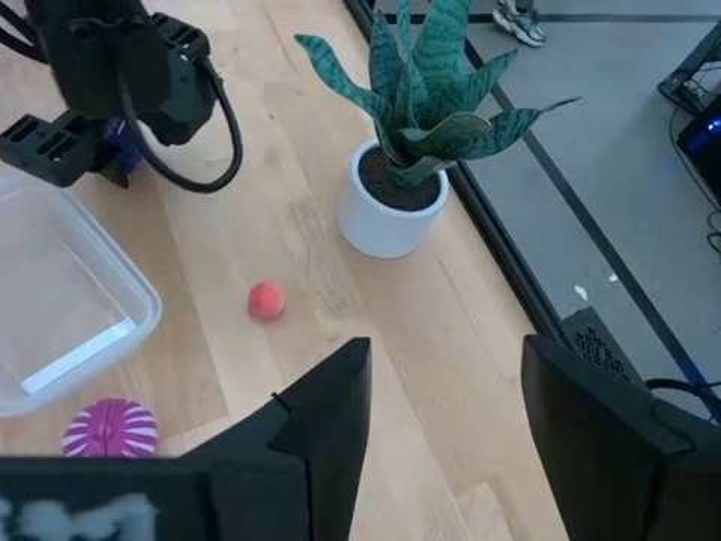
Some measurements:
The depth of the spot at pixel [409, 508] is 14.7 in.
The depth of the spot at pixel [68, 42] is 10.0 in.
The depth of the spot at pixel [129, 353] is 15.4 in.
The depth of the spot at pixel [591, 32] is 101.1 in.
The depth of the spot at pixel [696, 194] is 80.7 in.
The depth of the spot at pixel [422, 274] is 19.2 in.
